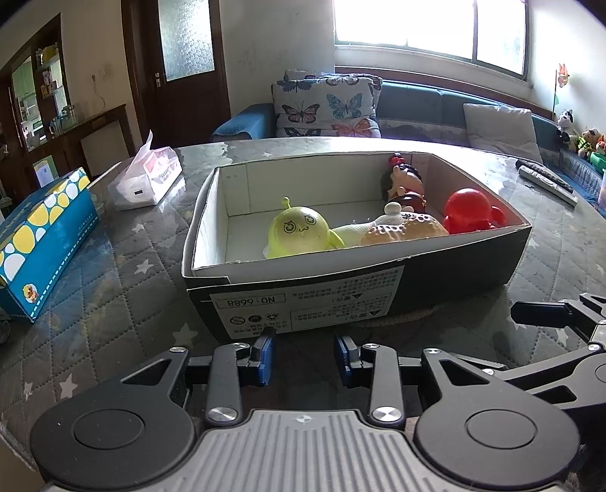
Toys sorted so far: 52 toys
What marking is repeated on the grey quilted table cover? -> The grey cover has white stars on it.
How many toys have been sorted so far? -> So far, 52 toys have been sorted.
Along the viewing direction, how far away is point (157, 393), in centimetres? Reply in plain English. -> The z-distance from the camera to point (157, 393) is 6 centimeters.
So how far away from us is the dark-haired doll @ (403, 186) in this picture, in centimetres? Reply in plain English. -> Measured from the camera, the dark-haired doll @ (403, 186) is 29 centimeters away.
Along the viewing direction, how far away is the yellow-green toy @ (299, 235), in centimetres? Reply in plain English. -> In this image, the depth of the yellow-green toy @ (299, 235) is roughly 20 centimeters.
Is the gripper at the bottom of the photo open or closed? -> The gripper is open, with a gap between its two jaws.
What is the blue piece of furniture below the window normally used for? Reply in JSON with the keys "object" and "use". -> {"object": "blue sofa", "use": "sitting on"}
